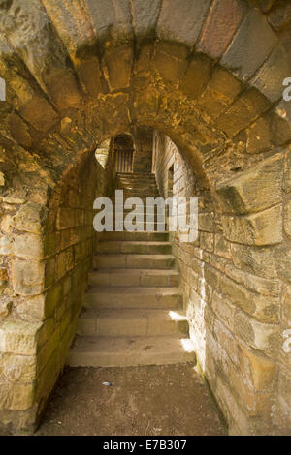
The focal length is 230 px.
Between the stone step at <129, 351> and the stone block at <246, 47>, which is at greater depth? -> stone step
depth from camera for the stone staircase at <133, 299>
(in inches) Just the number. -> 109.2
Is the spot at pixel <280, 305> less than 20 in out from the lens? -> no
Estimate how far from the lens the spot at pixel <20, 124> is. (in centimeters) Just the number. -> 145.2
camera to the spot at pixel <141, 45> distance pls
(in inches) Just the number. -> 50.7
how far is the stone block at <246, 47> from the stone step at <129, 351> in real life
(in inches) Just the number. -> 99.0
